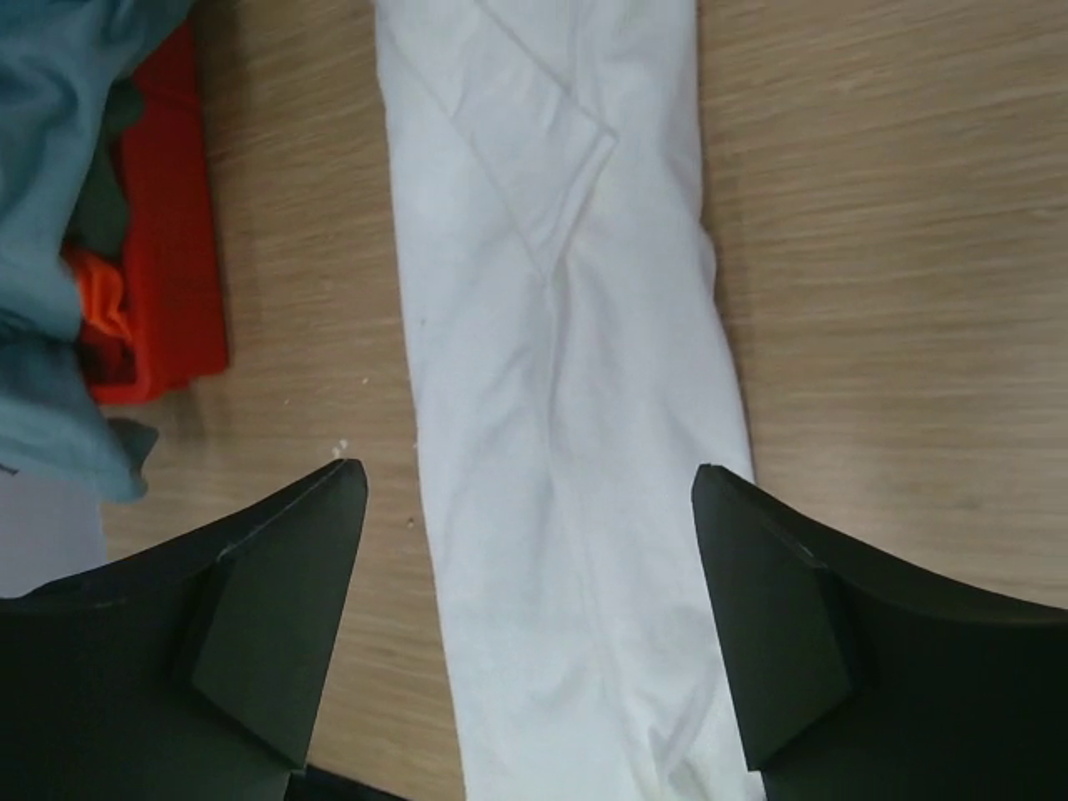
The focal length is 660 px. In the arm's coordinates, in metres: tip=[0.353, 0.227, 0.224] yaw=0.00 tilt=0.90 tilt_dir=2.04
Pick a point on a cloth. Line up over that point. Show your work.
Cloth: pixel (576, 384)
Going straight down, the gripper lands at: (722, 405)
Error right in the picture ~ -0.074 m
Error up in the picture ~ 0.007 m
Picture right, in the arm's axes = (cos(yaw), sin(yaw)) = (cos(0.00), sin(0.00)) = (1.000, 0.000)
Picture up, in the arm's axes = (-sin(yaw), cos(yaw)) = (0.000, 1.000)
Move = error right * picture right + error up * picture up = -0.074 * (1.000, 0.000) + 0.007 * (0.000, 1.000) = (-0.074, 0.007) m
Goal = tip + move = (0.353, 0.227) + (-0.074, 0.007) = (0.279, 0.234) m
Distance to move = sqrt((-0.074)**2 + 0.007**2) = 0.074 m
Lined up before the move (within 0.02 m)? 0.074 >= 0.02, so no
